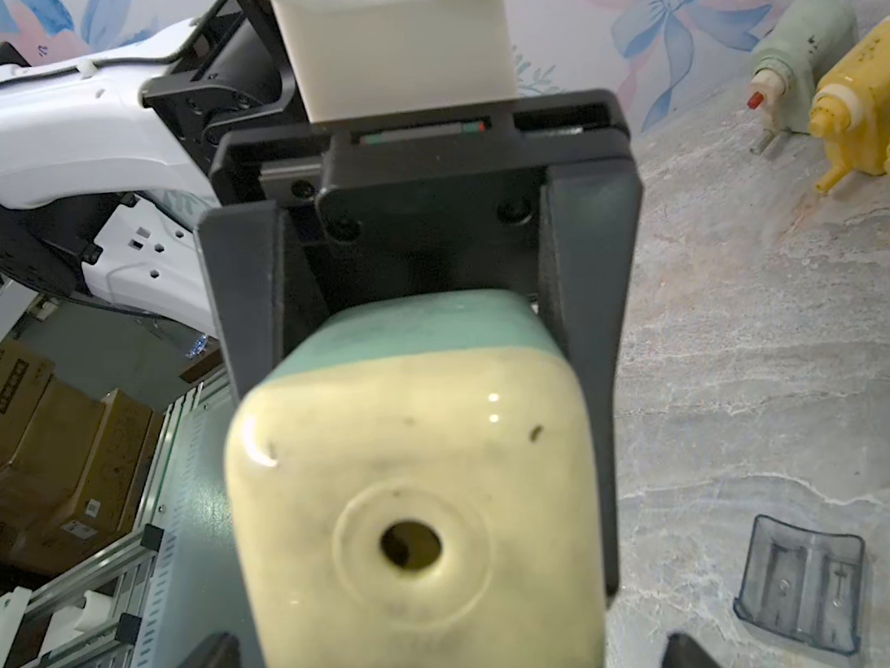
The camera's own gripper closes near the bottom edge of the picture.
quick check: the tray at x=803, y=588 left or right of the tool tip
right
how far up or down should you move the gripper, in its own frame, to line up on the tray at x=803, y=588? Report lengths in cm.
down 17.1 cm
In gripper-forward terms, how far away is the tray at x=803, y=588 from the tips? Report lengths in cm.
16.7 cm
